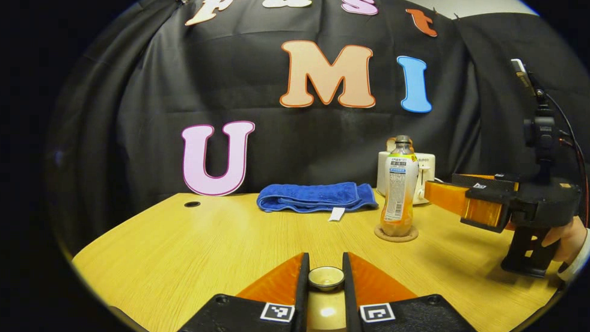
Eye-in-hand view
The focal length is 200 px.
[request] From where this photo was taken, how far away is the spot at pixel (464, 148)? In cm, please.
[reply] about 54.7cm
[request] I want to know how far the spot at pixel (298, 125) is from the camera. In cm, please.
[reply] about 64.4cm
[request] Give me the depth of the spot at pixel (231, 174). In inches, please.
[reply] about 25.8in
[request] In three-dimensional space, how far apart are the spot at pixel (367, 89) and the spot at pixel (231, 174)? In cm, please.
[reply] about 59.5cm
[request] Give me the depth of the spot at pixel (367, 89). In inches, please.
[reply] about 24.2in
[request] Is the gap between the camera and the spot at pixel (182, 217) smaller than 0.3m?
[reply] no
